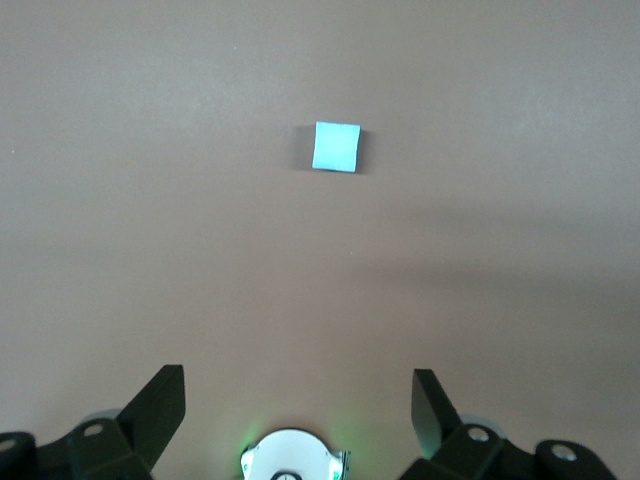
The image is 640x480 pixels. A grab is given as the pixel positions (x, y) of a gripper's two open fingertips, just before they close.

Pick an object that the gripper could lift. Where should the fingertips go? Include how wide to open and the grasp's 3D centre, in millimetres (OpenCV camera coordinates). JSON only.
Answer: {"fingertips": [[308, 144], [362, 150]], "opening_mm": 77, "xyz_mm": [18, -138, 552]}

